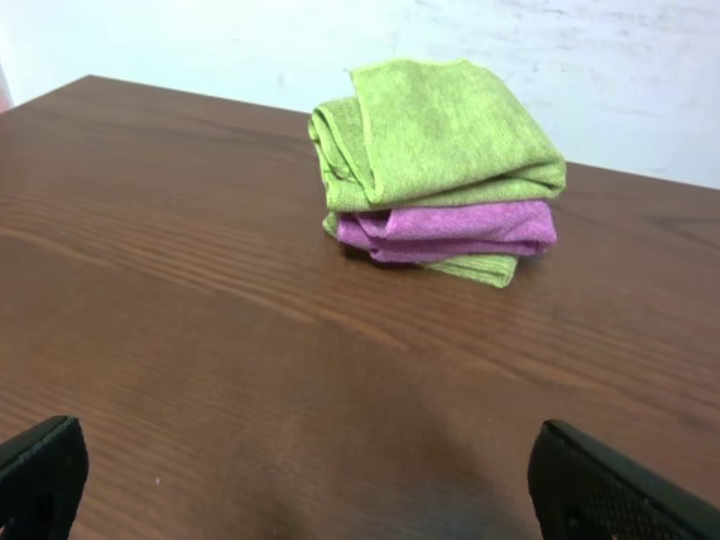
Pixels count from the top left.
With pixel x increasing to the right, is the image centre's x minus the lime-green cloth at [488, 269]'s x-coordinate positive or negative? Return JSON.

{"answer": "negative"}

Is a left pan the correct fix for the lime-green cloth at [488, 269] being off-centre? Return JSON.

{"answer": "no"}

